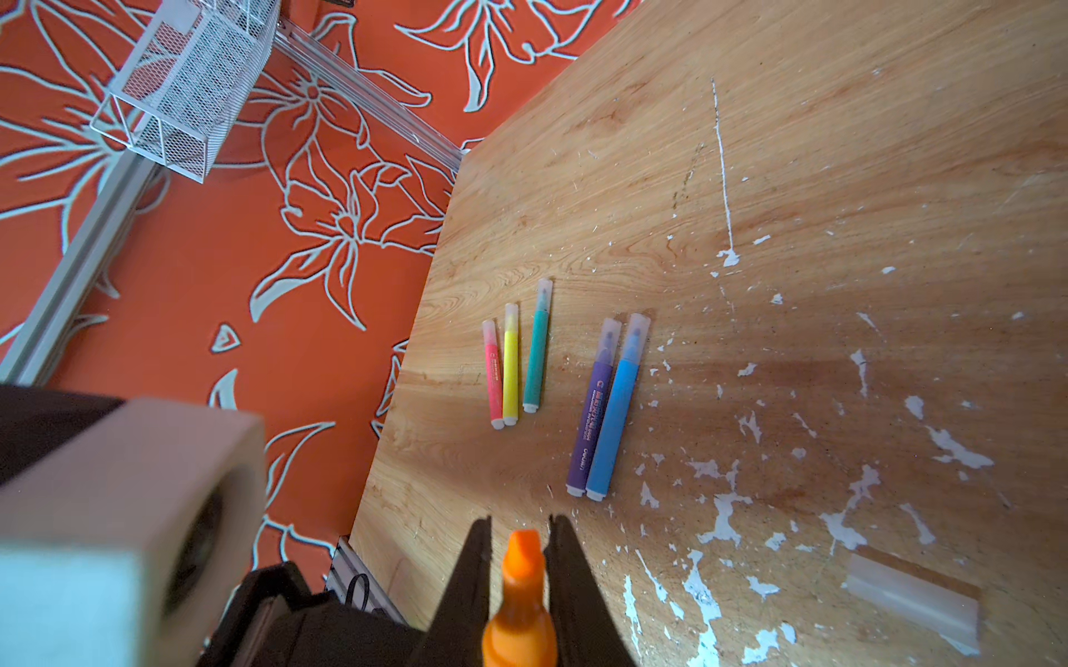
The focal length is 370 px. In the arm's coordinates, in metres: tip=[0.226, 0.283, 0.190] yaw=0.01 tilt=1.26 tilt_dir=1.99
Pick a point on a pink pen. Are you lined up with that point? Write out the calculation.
Pink pen: at (495, 387)
Spot straight below the gripper: (790, 561)
Gap right in the image ~ -0.225 m
Gap up in the image ~ 0.165 m
Image right, in the arm's axes = (cos(yaw), sin(yaw)) = (cos(0.01), sin(0.01)) = (1.000, 0.010)
Image up, in the arm's axes = (-sin(yaw), cos(yaw)) = (-0.010, 1.000)
Move = gap right * image right + gap up * image up = -0.225 * (1.000, 0.010) + 0.165 * (-0.010, 1.000) = (-0.227, 0.163) m
Target = tip + move = (0.226, 0.283) + (-0.227, 0.163) = (-0.001, 0.446) m
Length of the move = sqrt((-0.227)**2 + 0.163**2) = 0.279 m
Lined up (within 0.02 m)? 0.279 >= 0.02, so no
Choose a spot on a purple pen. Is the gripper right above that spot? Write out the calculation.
Purple pen: at (609, 332)
Spot straight below the gripper: (790, 561)
Gap right in the image ~ -0.073 m
Gap up in the image ~ 0.159 m
Image right, in the arm's axes = (cos(yaw), sin(yaw)) = (cos(0.01), sin(0.01)) = (1.000, 0.010)
Image up, in the arm's axes = (-sin(yaw), cos(yaw)) = (-0.010, 1.000)
Move = gap right * image right + gap up * image up = -0.073 * (1.000, 0.010) + 0.159 * (-0.010, 1.000) = (-0.075, 0.158) m
Target = tip + move = (0.226, 0.283) + (-0.075, 0.158) = (0.151, 0.441) m
Length of the move = sqrt((-0.075)**2 + 0.158**2) = 0.175 m
Lined up (within 0.02 m)? 0.175 >= 0.02, so no
